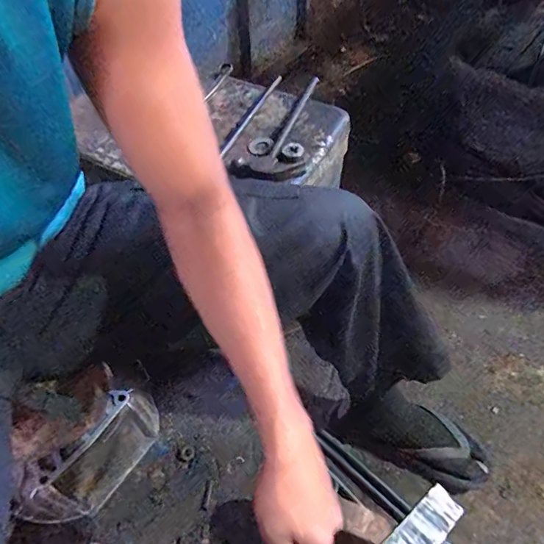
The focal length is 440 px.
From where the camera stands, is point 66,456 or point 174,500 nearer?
point 66,456

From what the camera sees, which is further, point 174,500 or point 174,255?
point 174,500

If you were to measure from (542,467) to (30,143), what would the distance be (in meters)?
0.928

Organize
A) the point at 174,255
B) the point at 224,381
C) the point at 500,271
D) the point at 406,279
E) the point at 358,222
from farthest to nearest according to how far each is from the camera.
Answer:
the point at 500,271, the point at 224,381, the point at 406,279, the point at 358,222, the point at 174,255

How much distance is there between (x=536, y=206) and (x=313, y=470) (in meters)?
1.024

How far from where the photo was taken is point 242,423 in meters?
0.838

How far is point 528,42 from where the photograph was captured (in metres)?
1.414

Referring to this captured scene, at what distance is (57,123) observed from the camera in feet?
0.881

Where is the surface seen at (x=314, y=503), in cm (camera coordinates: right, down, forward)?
(3.7, 20.4, 38.7)

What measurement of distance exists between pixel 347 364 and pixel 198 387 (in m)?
0.349

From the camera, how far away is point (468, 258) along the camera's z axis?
108.1cm

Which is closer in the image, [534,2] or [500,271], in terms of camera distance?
[500,271]

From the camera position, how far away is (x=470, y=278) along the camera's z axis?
40.87 inches

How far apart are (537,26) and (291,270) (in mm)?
1416

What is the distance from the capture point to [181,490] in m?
0.772

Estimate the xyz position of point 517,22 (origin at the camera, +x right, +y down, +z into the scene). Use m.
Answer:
(0.822, -0.837, 1.469)

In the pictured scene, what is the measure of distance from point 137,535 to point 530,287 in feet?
3.126

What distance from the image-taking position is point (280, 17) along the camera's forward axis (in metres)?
1.387

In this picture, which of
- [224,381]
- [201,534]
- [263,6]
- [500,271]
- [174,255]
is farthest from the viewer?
[263,6]

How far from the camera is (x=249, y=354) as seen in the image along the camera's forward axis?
0.391 metres

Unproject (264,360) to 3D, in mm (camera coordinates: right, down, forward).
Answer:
(-7, 78, 388)

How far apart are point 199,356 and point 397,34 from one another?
161.9cm

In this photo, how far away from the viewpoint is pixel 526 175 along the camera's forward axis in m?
1.129
